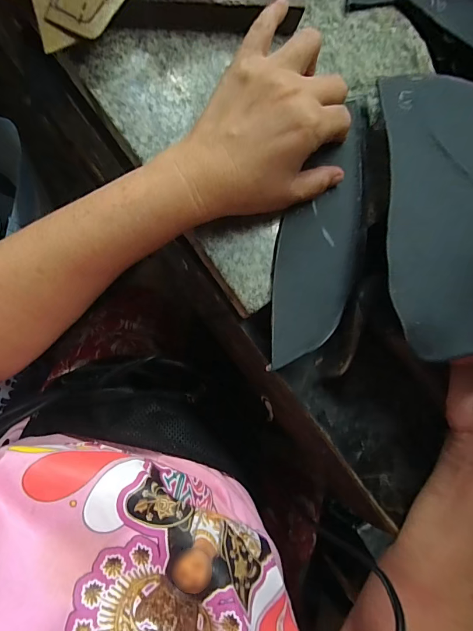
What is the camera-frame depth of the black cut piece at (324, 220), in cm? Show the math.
Opposite edges: (348, 104), (316, 351)
Real size parallel to the image plane ≈ 19.2 cm
Size in the image = √((348 - 316)² + (351 - 104)²) = 249 px
Focal length ≈ 360 px
Depth = focal length · real size / size in the image = 360 · 19.2 / 249 = 27.8 cm
